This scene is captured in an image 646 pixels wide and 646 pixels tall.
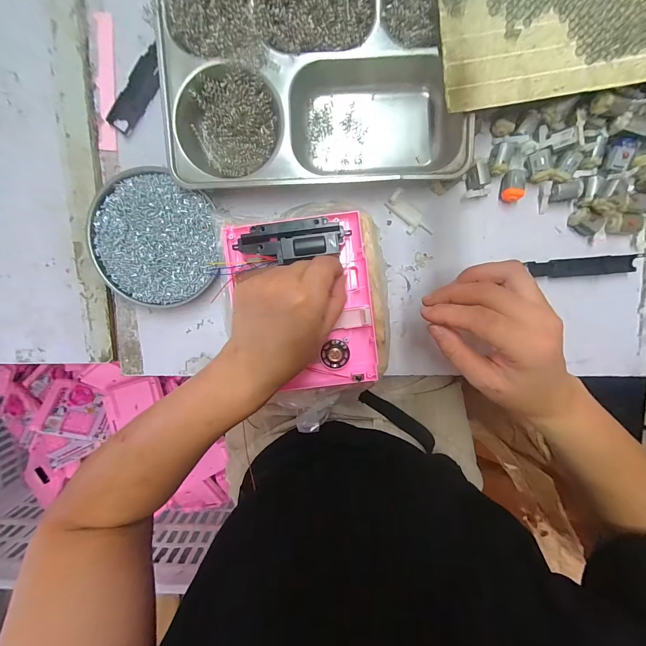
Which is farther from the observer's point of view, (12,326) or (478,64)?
(12,326)

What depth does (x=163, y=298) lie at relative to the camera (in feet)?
1.079

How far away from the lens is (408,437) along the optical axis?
1.322 ft

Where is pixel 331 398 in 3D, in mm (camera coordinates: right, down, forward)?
(9, 80, 336)

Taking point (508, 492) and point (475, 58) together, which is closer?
point (475, 58)

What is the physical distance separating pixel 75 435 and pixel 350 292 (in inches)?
33.43

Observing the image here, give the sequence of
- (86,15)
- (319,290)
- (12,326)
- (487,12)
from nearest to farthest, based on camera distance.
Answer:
(319,290)
(487,12)
(86,15)
(12,326)

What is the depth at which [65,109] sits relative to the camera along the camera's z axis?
1.041 feet

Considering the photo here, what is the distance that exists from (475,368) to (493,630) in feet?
1.006

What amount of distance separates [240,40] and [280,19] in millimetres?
40

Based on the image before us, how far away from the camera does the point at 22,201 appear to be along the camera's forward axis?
32.7 cm

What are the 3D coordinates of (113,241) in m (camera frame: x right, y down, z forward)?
(-0.212, -0.083, 0.322)

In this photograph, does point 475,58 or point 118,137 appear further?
point 118,137

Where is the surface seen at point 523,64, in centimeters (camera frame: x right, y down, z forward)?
(17.2, -22.2, 27.2)

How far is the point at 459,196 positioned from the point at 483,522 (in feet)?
1.234

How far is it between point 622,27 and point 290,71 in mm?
279

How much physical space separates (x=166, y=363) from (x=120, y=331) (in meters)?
0.062

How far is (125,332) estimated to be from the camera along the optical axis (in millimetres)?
357

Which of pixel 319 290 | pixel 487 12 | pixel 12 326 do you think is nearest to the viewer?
pixel 319 290

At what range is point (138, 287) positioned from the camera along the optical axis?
0.326 metres

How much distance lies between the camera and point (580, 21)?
0.264 metres

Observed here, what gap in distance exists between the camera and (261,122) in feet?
0.986

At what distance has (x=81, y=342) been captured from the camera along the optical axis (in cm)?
35.1
